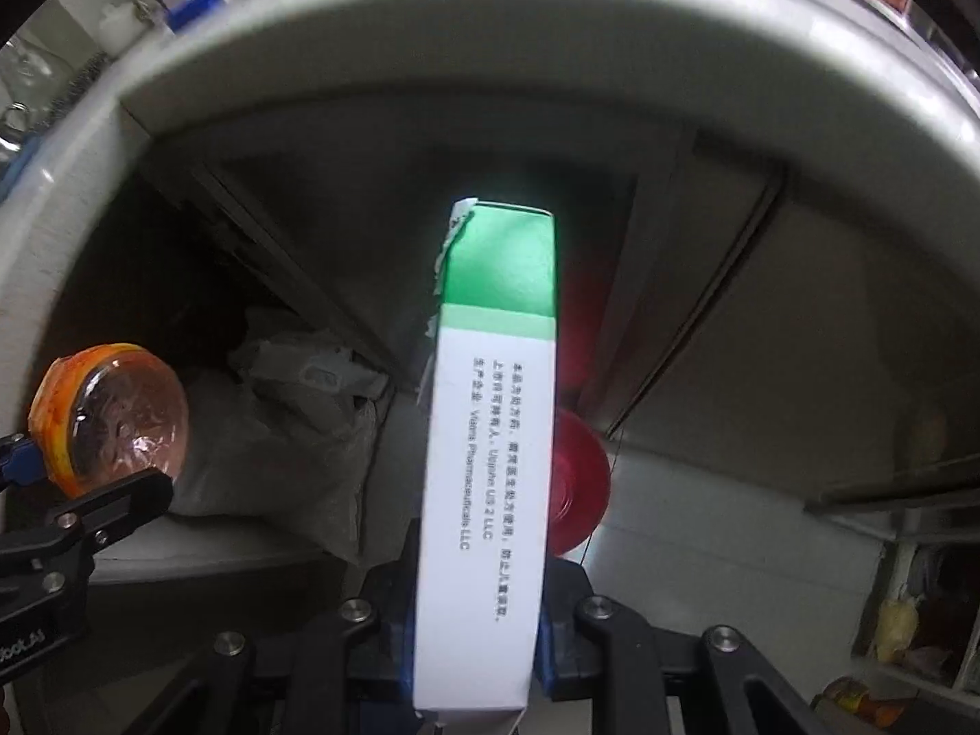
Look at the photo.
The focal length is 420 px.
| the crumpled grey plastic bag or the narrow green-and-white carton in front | narrow green-and-white carton |
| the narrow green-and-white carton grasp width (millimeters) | 24 |
